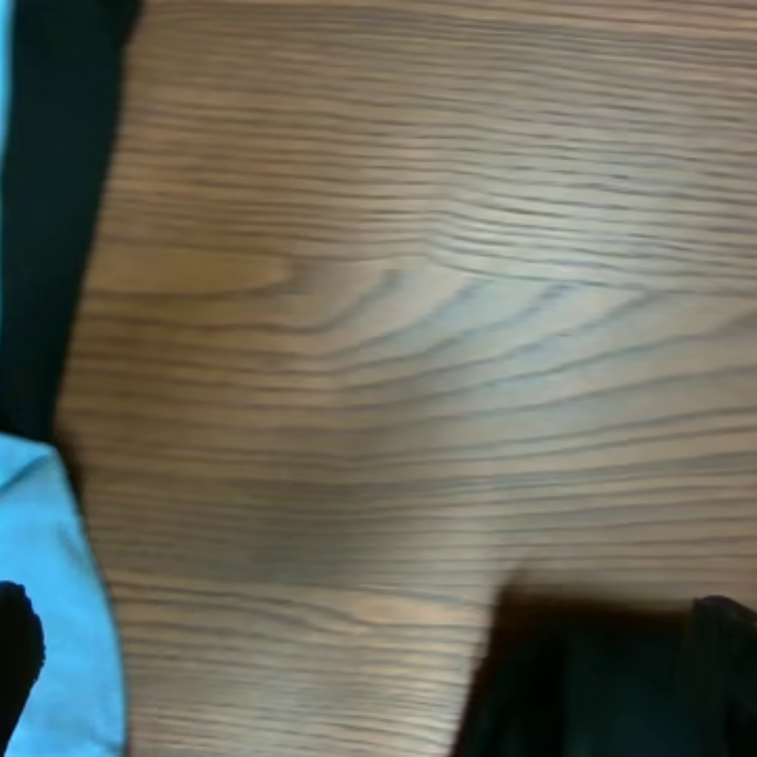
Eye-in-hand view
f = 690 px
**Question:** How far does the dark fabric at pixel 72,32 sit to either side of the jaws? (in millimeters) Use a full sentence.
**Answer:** In the left-right direction, the dark fabric at pixel 72,32 is displaced from the claw by 94 millimeters left.

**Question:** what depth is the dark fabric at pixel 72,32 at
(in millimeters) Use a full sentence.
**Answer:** Relative to the camera, the dark fabric at pixel 72,32 sits at a depth of 222 millimeters.

